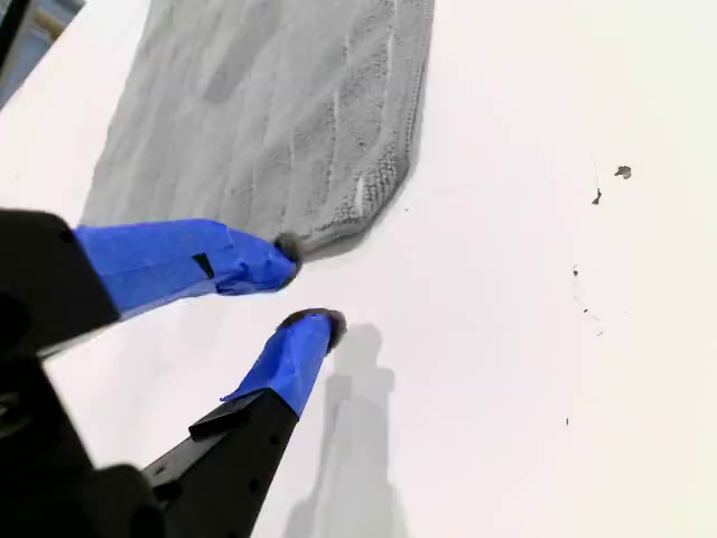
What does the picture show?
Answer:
A black gripper with taped fingers reaches toward the corner of a grey knitted cloth on a white surface with a few dark marks.
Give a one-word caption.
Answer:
Gripper
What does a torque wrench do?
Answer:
It tightens a bolt or nut to a specific torque.
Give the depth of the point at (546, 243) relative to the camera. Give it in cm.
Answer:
About 13.2 centimetres
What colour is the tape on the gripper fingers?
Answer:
Bright blue
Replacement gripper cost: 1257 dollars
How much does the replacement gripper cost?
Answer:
The replacement gripper costs 1257 dollars.
